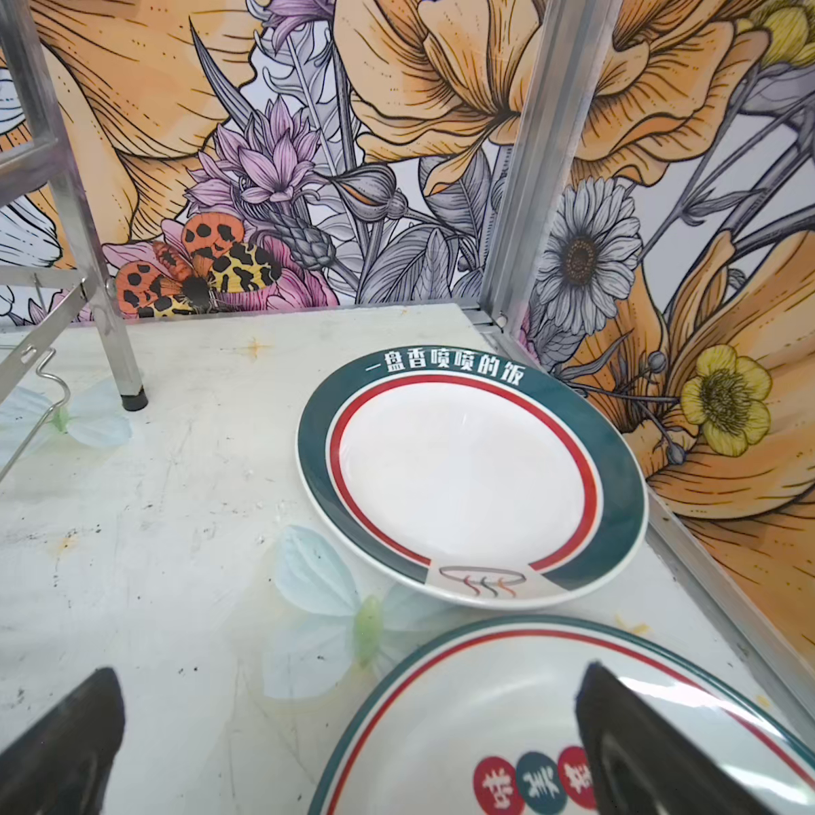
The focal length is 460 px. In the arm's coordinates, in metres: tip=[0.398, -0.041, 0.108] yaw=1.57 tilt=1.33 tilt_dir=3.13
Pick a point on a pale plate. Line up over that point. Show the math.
Pale plate: pixel (459, 739)
Going straight down, the gripper lands at: (342, 801)
Error right in the image ≈ 0.048 m
Error up in the image ≈ 0.025 m
Image right, in the arm's axes = (cos(yaw), sin(yaw)) = (cos(1.57), sin(1.57)) = (0.001, 1.000)
Image up, in the arm's axes = (-sin(yaw), cos(yaw)) = (-1.000, 0.001)
Move = error right * image right + error up * image up = 0.048 * (0.001, 1.000) + 0.025 * (-1.000, 0.001) = (-0.025, 0.048) m
Target = tip + move = (0.398, -0.041) + (-0.025, 0.048) = (0.373, 0.007) m
Distance to move = sqrt((-0.025)^2 + 0.048^2) = 0.054 m
Lined up before moving (within 0.02 m)? 0.054 >= 0.02, so no
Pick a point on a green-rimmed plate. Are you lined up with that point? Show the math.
Green-rimmed plate: pixel (468, 473)
Going straight down, the gripper lands at: (342, 801)
Error right in the image ≈ 0.077 m
Error up in the image ≈ 0.162 m
Image right, in the arm's axes = (cos(yaw), sin(yaw)) = (cos(1.57), sin(1.57)) = (0.001, 1.000)
Image up, in the arm's axes = (-sin(yaw), cos(yaw)) = (-1.000, 0.001)
Move = error right * image right + error up * image up = 0.077 * (0.001, 1.000) + 0.162 * (-1.000, 0.001) = (-0.162, 0.077) m
Target = tip + move = (0.398, -0.041) + (-0.162, 0.077) = (0.236, 0.036) m
Distance to move = sqrt((-0.162)^2 + 0.077^2) = 0.179 m
Lined up (within 0.02 m)? 0.179 >= 0.02, so no
